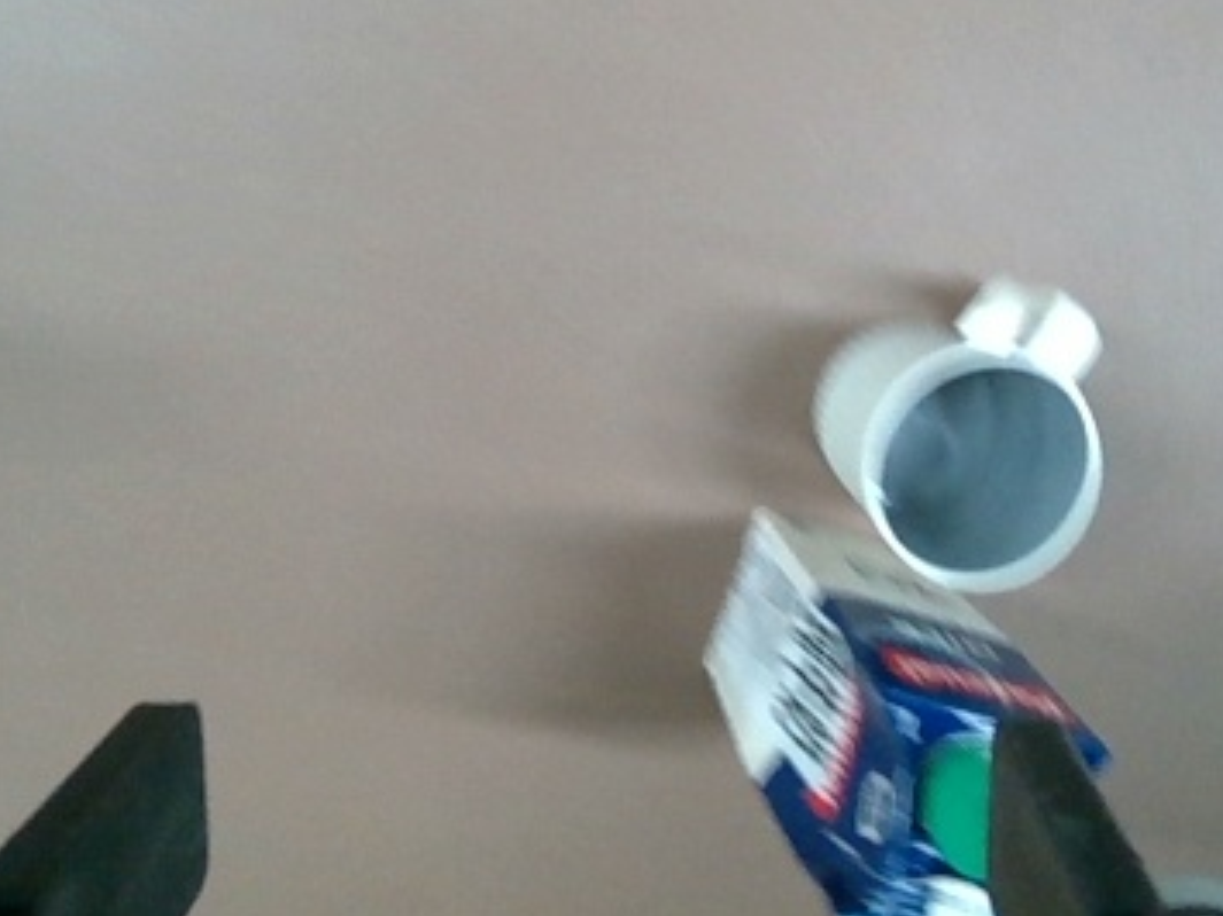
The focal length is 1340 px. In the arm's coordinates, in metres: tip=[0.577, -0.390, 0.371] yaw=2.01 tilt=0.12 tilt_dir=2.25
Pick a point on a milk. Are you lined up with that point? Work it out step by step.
Milk: at (893, 786)
Where the gripper would land: (550, 384)
Offset right in the image: about 0.089 m
Offset up in the image: about -0.089 m
Image right, in the arm's axes = (cos(yaw), sin(yaw)) = (cos(2.01), sin(2.01)) = (-0.425, 0.905)
Image up, in the arm's axes = (-sin(yaw), cos(yaw)) = (-0.905, -0.425)
Move = offset right * image right + offset up * image up = 0.089 * (-0.425, 0.905) + (-0.089) * (-0.905, -0.425) = (0.043, 0.118) m
Goal = tip + move = (0.577, -0.390) + (0.043, 0.118) = (0.620, -0.272) m
Length of the move = sqrt(0.043^2 + 0.118^2) = 0.126 m
Lined up (within 0.02 m)? 0.126 >= 0.02, so no
